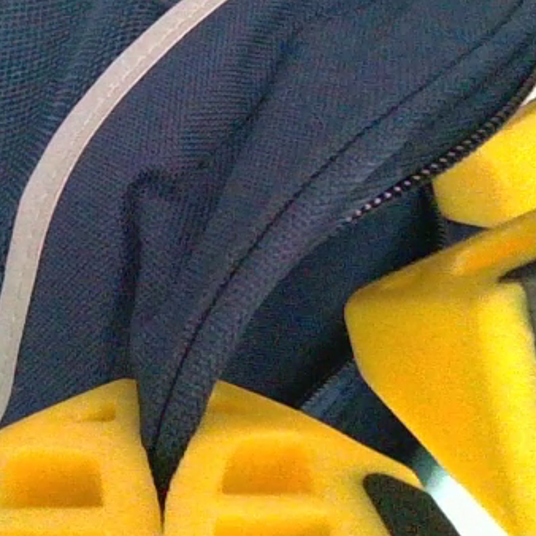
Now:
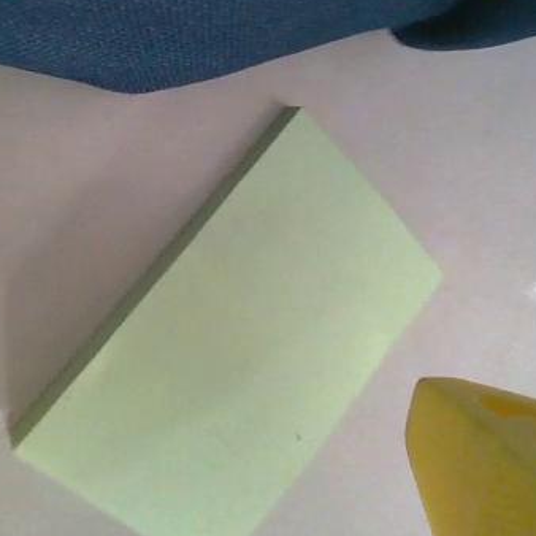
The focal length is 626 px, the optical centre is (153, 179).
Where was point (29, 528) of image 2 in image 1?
out of view
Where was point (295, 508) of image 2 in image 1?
out of view
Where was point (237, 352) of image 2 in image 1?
out of view
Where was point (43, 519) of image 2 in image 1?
out of view
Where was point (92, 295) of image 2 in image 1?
out of view
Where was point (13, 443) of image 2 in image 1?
out of view
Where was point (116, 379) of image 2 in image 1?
out of view
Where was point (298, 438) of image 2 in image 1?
out of view
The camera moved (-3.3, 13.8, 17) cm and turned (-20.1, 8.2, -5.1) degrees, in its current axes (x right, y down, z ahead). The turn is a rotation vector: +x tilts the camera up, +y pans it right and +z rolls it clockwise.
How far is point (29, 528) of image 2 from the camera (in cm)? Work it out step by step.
Match in image 1: out of view, so can't triangulate
Depth by eye ≈ 10.9 cm
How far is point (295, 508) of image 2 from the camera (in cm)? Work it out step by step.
Match in image 1: out of view, so can't triangulate
Depth by eye ≈ 13.1 cm
